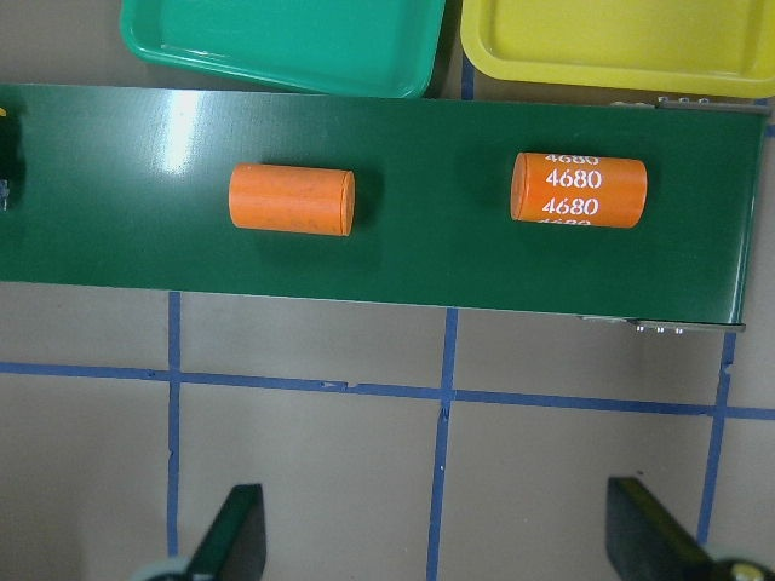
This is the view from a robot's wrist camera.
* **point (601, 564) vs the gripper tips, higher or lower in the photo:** Lower
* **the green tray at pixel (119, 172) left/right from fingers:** 21.4 centimeters to the left
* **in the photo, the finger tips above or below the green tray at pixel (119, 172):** Below
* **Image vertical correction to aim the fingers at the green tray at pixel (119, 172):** Up
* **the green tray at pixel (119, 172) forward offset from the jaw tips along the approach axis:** 27.2 centimeters
